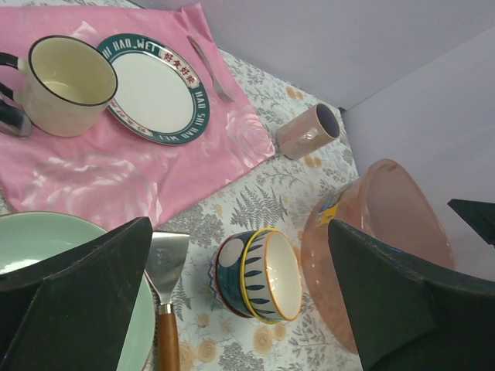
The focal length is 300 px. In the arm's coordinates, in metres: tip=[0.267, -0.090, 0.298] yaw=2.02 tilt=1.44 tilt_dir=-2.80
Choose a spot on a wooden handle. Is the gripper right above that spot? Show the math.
Wooden handle: at (167, 324)
Where the gripper would land: (76, 298)
Error right in the image ~ 0.105 m
Error up in the image ~ -0.019 m
Image right, in the arm's axes = (cos(yaw), sin(yaw)) = (cos(2.02), sin(2.02)) = (-0.434, 0.901)
Image up, in the arm's axes = (-sin(yaw), cos(yaw)) = (-0.901, -0.434)
Move = error right * image right + error up * image up = 0.105 * (-0.434, 0.901) + (-0.019) * (-0.901, -0.434) = (-0.028, 0.103) m
New position = tip + move = (0.267, -0.090) + (-0.028, 0.103) = (0.239, 0.013) m
Distance to move = sqrt((-0.028)**2 + 0.103**2) = 0.107 m
Lined up (within 0.02 m)? 0.107 >= 0.02, so no
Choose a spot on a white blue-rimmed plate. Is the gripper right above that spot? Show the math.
White blue-rimmed plate: at (160, 100)
Where the gripper would land: (76, 298)
Error right in the image ~ 0.043 m
Error up in the image ~ 0.312 m
Image right, in the arm's axes = (cos(yaw), sin(yaw)) = (cos(2.02), sin(2.02)) = (-0.434, 0.901)
Image up, in the arm's axes = (-sin(yaw), cos(yaw)) = (-0.901, -0.434)
Move = error right * image right + error up * image up = 0.043 * (-0.434, 0.901) + 0.312 * (-0.901, -0.434) = (-0.300, -0.097) m
New position = tip + move = (0.267, -0.090) + (-0.300, -0.097) = (-0.033, -0.187) m
Distance to move = sqrt((-0.300)**2 + (-0.097)**2) = 0.315 m
Lined up (within 0.02 m)? 0.315 >= 0.02, so no
